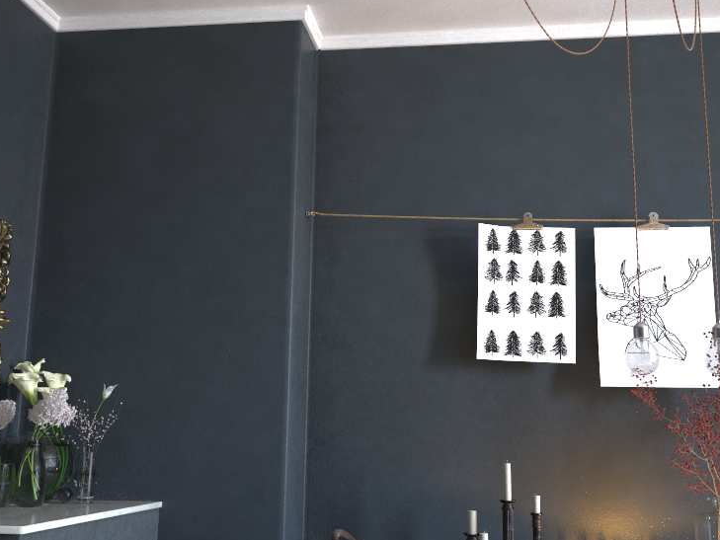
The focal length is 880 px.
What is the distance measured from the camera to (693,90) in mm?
3676

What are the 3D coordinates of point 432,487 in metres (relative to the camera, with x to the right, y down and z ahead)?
(0.29, 0.88, 3.54)

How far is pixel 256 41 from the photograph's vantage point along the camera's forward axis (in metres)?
3.72

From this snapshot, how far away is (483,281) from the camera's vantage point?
357 centimetres

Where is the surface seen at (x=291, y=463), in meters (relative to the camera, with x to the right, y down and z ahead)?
(-0.26, 0.75, 3.43)

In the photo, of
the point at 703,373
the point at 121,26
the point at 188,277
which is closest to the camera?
the point at 703,373

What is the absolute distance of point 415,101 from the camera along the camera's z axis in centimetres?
387

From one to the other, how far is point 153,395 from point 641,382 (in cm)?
191

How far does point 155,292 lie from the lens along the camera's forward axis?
3.58 meters

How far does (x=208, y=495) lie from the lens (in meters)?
3.38

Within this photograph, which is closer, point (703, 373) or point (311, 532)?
point (703, 373)

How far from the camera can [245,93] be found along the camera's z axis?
368 cm

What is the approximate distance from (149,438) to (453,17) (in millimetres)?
2155

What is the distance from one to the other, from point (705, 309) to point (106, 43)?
274 cm

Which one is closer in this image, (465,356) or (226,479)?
(226,479)

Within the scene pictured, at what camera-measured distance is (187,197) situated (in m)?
3.63

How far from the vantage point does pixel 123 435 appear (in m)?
3.48

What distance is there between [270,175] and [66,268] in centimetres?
92

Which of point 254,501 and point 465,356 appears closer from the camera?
point 254,501

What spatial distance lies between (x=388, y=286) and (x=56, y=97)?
5.40ft

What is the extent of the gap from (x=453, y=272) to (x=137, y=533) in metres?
1.60

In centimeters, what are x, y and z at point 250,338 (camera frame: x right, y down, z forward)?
(-43, 27, 348)

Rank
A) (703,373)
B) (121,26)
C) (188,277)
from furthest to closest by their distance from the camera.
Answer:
(121,26)
(188,277)
(703,373)
